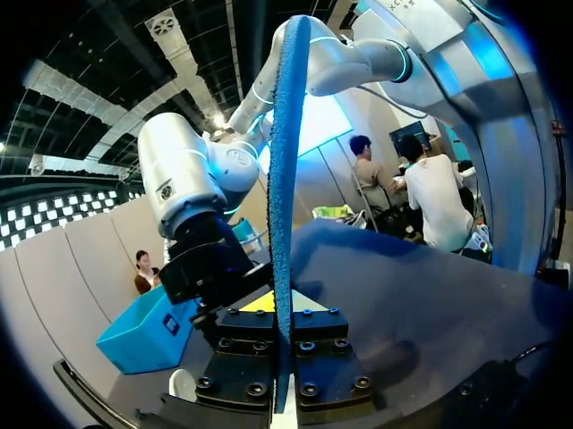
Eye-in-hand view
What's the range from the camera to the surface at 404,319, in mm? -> roughly 213 mm
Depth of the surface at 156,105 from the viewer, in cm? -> roughly 317.0 cm
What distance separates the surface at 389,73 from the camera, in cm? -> roughly 29.0 cm
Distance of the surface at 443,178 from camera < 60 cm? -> no
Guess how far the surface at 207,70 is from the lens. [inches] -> roughly 126.7 in
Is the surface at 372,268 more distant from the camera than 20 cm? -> yes
